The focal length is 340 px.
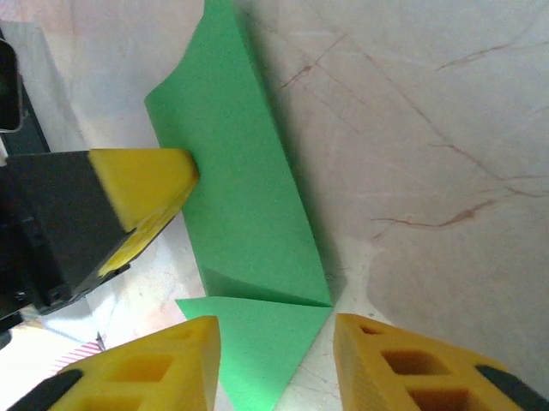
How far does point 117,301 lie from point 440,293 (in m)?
0.392

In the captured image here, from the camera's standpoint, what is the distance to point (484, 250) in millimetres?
71

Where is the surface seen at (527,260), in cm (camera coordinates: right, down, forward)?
(5.0, 1.1, 6.6)

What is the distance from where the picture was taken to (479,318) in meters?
0.076

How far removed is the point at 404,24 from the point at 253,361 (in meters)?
0.148

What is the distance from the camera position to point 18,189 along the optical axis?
133 millimetres

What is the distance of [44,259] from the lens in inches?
5.49

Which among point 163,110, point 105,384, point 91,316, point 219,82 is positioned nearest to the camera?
point 105,384

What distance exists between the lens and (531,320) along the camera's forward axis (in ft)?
0.224

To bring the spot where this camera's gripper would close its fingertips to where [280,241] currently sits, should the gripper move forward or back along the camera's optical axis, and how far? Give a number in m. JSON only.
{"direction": "forward", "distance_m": 0.026}

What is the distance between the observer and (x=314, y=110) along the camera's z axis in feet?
0.307

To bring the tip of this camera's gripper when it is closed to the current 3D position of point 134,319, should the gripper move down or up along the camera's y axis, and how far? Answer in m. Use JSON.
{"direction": "down", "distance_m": 0.083}

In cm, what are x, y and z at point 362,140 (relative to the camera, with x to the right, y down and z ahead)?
(2.3, -1.7, 8.5)

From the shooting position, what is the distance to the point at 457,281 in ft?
0.255

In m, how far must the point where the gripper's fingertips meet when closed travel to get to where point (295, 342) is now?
0.044

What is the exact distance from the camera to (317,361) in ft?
0.421

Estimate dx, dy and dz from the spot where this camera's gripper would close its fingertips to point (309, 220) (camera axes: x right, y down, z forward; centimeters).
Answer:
(1.1, -3.1, 1.6)

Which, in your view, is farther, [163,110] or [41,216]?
[163,110]

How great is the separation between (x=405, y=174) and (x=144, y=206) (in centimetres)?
9.6

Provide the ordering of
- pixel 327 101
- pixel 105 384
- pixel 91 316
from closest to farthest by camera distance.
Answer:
pixel 105 384 → pixel 327 101 → pixel 91 316

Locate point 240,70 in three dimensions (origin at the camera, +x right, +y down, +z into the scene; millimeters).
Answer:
(-10, -44, 108)

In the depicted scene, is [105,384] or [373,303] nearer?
[105,384]

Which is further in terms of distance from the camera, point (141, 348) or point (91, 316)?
point (91, 316)

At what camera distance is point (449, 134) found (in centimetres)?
6.9

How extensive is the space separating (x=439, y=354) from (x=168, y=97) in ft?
0.459

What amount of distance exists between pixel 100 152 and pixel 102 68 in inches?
4.28

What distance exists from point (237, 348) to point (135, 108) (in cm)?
13.8
